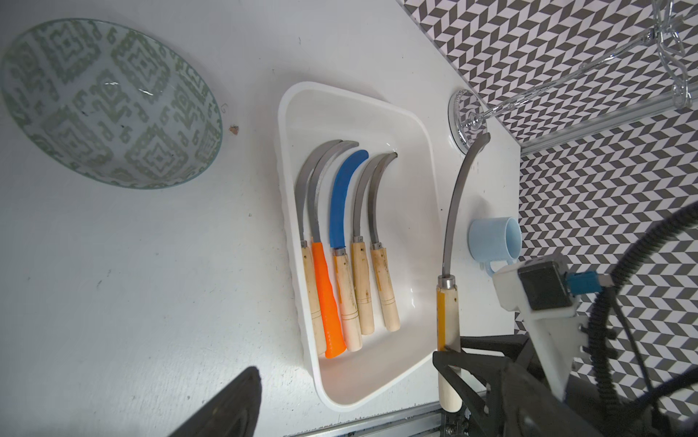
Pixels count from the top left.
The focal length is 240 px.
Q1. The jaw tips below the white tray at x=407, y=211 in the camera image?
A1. yes

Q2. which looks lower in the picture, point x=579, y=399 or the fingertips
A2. point x=579, y=399

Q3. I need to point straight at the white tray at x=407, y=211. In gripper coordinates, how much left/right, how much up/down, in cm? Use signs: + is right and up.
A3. [7.7, -8.4]

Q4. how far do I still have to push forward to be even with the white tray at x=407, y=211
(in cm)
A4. 35.3

